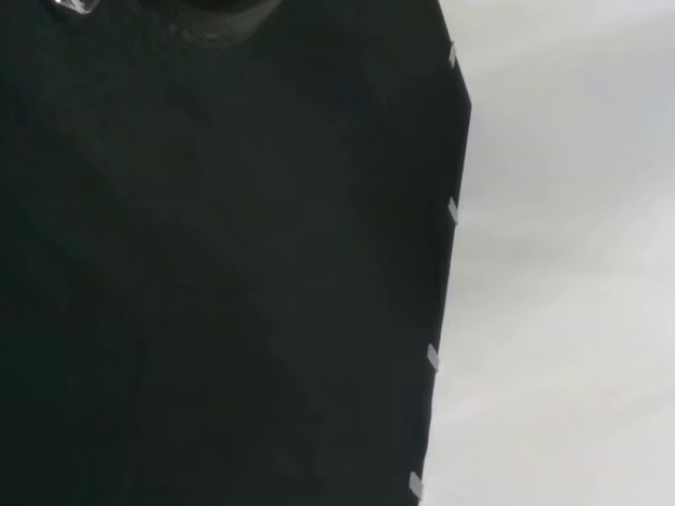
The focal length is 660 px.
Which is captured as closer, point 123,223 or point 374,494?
point 123,223

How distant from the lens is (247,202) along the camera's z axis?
511 mm

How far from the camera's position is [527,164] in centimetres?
101.5

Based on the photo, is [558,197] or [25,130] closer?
[25,130]

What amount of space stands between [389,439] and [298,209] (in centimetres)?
29.7

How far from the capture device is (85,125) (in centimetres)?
37.3

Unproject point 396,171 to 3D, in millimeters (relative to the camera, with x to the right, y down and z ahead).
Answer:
(72, -101, 805)

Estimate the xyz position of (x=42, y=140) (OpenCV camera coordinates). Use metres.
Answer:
(-0.154, -0.059, 0.346)

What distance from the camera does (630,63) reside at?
3.384 feet

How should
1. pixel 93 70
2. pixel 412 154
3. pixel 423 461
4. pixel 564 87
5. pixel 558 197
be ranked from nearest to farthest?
pixel 93 70
pixel 423 461
pixel 412 154
pixel 558 197
pixel 564 87

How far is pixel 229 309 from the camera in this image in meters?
0.48

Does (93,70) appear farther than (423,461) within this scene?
No

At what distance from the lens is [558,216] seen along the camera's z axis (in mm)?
936

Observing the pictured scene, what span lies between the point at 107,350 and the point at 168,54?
20.0cm

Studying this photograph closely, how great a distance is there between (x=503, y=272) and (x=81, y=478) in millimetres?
685

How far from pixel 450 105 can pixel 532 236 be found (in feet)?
0.83

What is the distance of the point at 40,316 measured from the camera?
13.28 inches

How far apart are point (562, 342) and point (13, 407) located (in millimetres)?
666

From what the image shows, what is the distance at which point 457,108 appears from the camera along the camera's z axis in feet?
3.53

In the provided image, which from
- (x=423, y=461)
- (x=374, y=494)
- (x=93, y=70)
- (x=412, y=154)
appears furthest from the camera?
(x=412, y=154)

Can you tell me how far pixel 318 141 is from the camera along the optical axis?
627mm

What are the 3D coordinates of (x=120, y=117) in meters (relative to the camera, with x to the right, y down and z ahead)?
(-0.130, -0.082, 0.397)

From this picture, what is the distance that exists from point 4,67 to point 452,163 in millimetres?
778
